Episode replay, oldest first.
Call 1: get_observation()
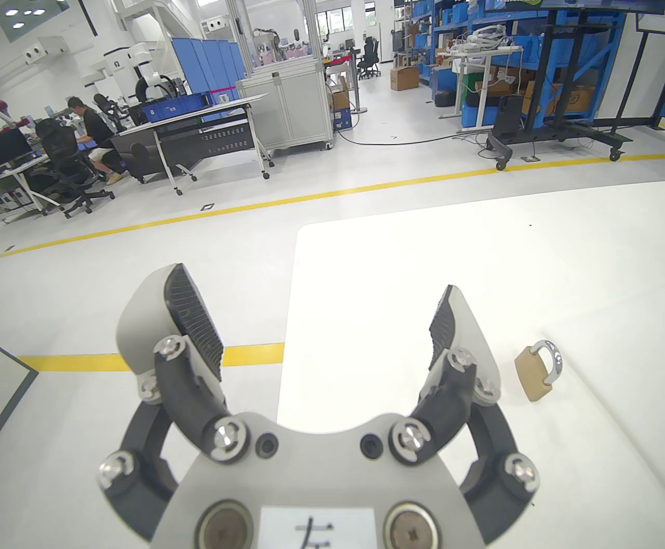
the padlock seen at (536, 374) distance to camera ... 23 cm
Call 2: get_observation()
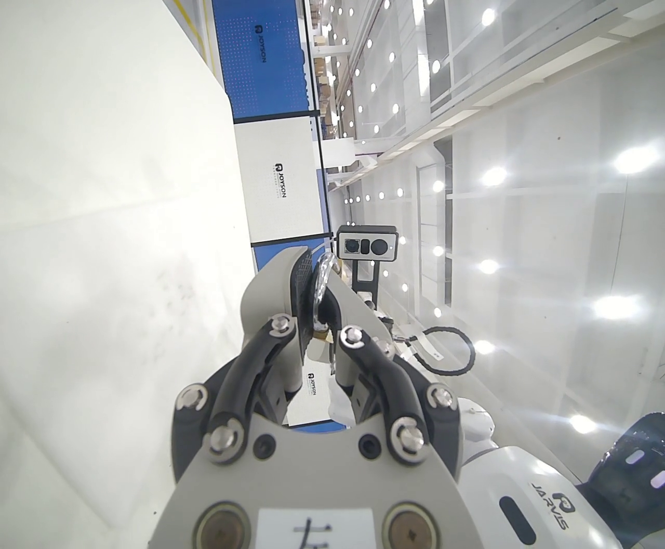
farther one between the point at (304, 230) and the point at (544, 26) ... the point at (544, 26)
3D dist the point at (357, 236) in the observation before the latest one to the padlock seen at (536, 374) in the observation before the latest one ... 32 cm
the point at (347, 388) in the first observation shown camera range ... 28 cm
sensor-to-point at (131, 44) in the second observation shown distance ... 21 cm
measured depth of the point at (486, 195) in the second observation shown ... 590 cm
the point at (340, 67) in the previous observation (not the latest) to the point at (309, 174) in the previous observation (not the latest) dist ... 207 cm
